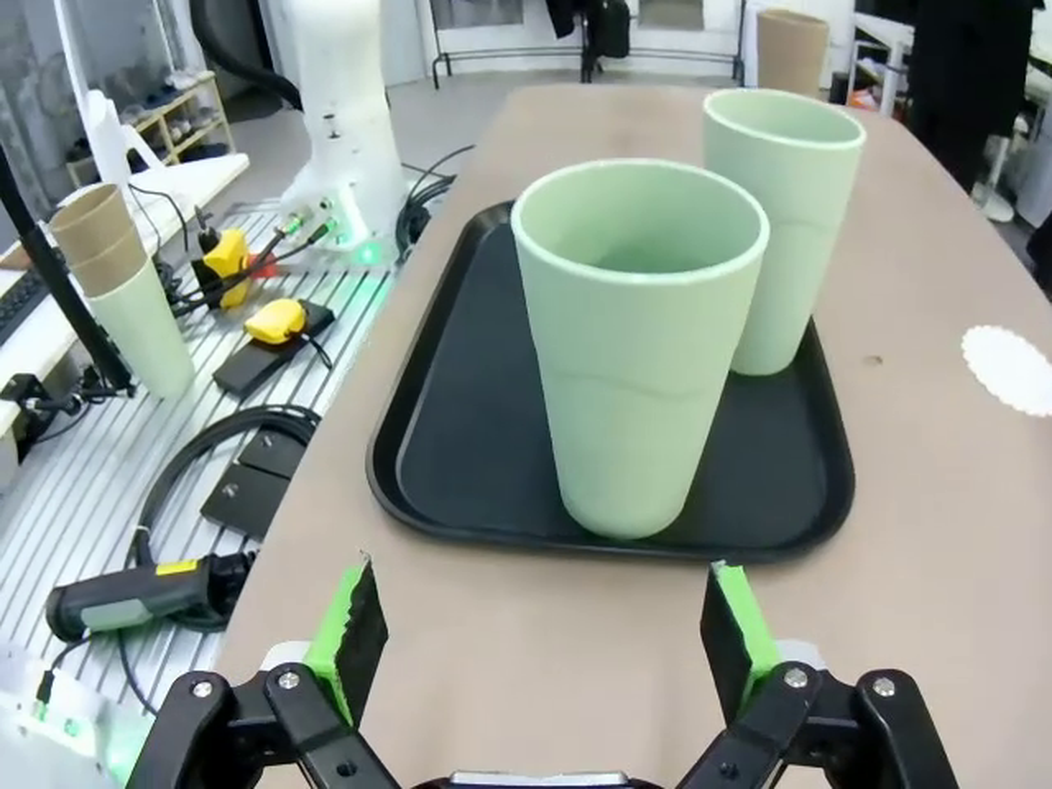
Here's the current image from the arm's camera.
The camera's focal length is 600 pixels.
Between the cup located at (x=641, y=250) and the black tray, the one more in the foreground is the cup.
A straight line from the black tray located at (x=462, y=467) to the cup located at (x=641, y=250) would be 0.151 m long.
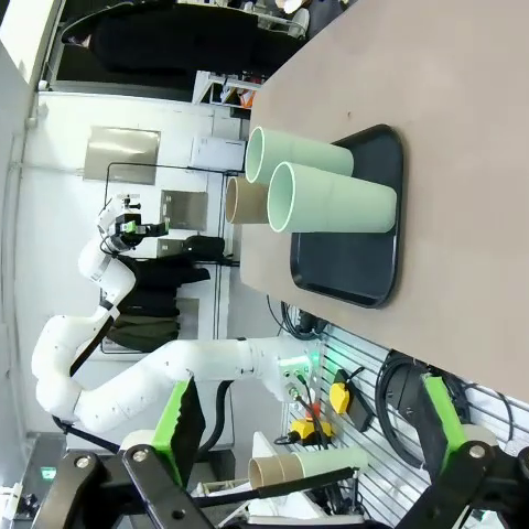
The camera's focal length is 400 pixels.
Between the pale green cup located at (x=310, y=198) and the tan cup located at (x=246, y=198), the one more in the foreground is the pale green cup.
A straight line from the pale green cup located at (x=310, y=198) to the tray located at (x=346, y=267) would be 0.211 m long.
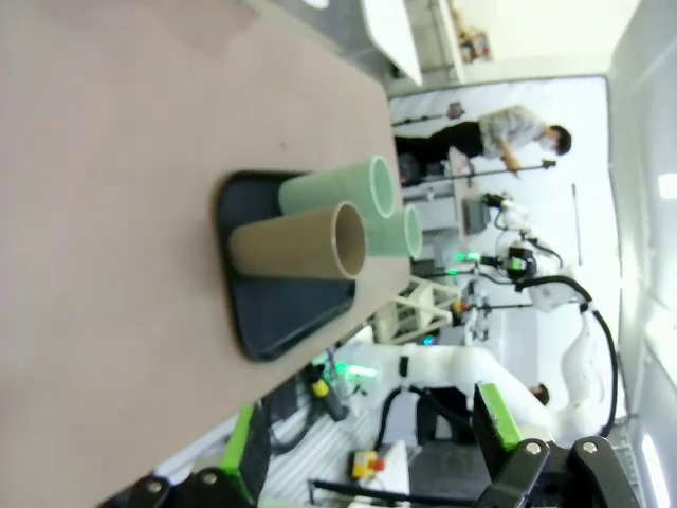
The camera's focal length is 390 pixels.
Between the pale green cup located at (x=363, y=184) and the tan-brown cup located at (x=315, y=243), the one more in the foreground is the tan-brown cup.
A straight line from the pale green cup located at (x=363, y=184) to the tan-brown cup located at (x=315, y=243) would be 0.137 m long.
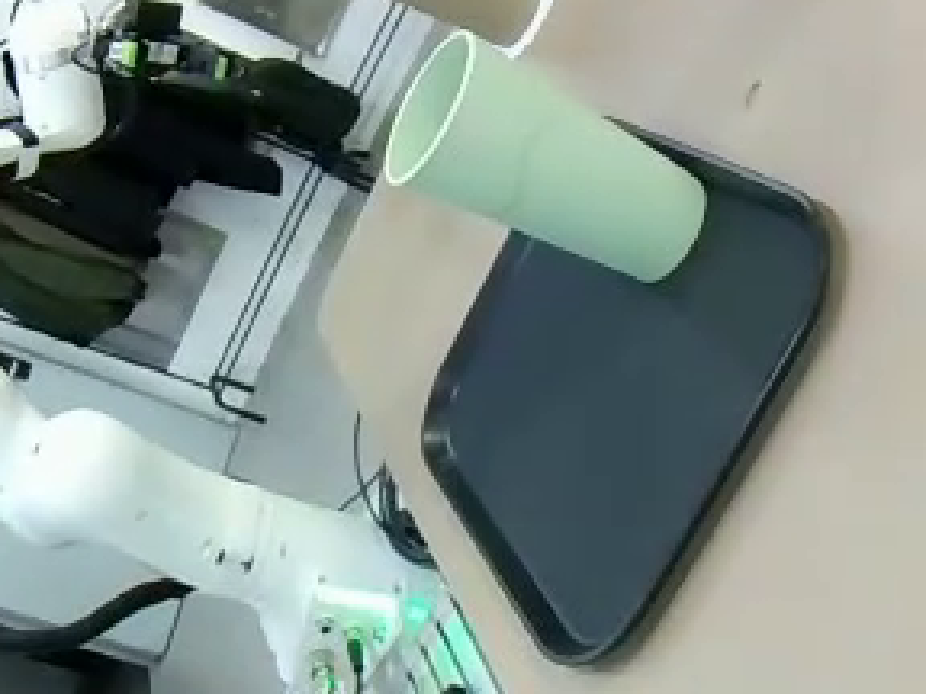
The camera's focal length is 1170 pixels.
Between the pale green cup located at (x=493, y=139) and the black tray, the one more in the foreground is the pale green cup.
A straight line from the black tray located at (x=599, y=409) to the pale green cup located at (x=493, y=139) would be 0.173 m long.
